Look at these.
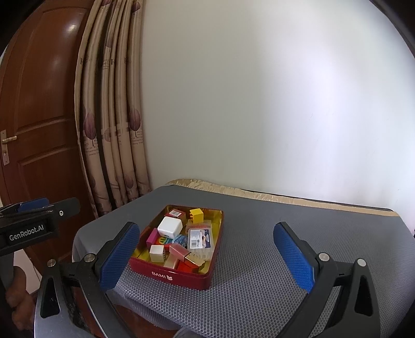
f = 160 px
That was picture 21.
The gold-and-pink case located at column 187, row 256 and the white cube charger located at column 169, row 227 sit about 4 in from each other.
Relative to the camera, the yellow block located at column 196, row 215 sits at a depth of 16 in.
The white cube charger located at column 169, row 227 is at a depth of 14 in.
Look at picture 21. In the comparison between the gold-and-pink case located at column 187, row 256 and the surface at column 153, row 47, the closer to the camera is the gold-and-pink case located at column 187, row 256.
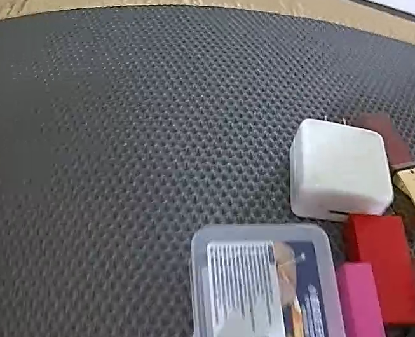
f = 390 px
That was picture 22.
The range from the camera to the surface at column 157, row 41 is 11 in.
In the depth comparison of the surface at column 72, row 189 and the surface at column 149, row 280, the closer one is the surface at column 149, row 280.
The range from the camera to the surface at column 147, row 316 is 7 in.
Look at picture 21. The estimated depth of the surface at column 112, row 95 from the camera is 27 in.
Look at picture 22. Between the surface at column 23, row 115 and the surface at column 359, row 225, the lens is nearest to the surface at column 359, row 225.
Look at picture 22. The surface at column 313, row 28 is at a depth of 12 in.
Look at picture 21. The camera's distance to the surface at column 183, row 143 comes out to 31 in.
